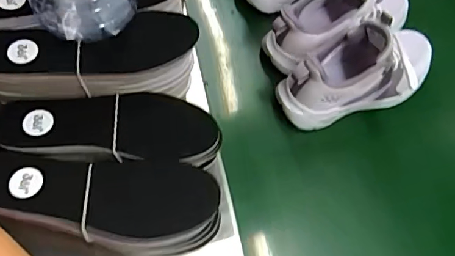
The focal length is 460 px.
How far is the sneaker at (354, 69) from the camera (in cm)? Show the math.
Edges: (290, 123), (425, 35)
Real span across the line of sight ≈ 19.7 cm
Span in pixels = √((425 - 290)² + (123 - 35)²) = 161 px
Depth = focal length · real span / span in pixels = 460 · 19.7 / 161 = 56.3 cm
